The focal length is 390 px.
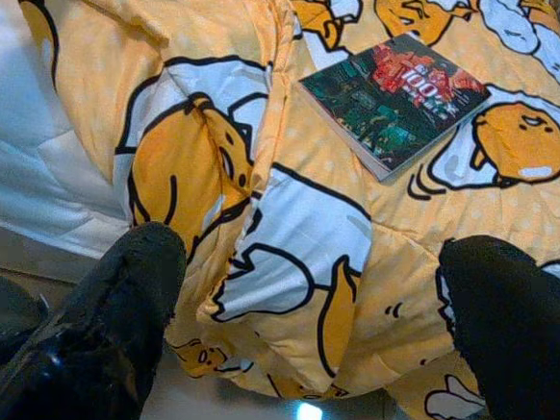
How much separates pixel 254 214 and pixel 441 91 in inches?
10.94

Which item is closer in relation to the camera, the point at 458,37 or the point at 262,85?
the point at 262,85

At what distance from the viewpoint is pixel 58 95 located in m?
0.386

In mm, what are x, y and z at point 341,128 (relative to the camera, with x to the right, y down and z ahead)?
(63, -85, 404)

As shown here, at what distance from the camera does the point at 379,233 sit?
15.75 inches

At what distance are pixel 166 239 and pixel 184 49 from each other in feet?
1.006

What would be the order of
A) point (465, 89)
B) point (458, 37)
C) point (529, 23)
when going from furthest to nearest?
point (529, 23)
point (458, 37)
point (465, 89)

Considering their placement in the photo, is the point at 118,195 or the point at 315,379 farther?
the point at 315,379

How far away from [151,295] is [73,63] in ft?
1.230

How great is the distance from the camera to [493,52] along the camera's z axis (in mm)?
534

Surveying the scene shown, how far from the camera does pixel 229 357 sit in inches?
22.74

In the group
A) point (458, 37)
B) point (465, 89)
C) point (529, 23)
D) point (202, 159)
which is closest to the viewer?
point (202, 159)

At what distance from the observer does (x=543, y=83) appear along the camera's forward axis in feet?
1.723

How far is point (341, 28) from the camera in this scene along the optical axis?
498 millimetres

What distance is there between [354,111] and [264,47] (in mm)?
121

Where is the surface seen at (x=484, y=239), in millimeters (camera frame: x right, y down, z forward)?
(49, 7, 93)

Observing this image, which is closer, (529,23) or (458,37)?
(458,37)

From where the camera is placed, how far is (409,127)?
0.420 metres

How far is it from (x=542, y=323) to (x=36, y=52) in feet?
1.580

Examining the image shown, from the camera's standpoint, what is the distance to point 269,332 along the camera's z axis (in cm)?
42.1

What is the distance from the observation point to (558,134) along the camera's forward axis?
48.0 centimetres

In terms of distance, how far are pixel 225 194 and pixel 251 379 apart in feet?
1.276

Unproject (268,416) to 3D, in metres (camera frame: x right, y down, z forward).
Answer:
(-0.024, 0.432, 0.812)
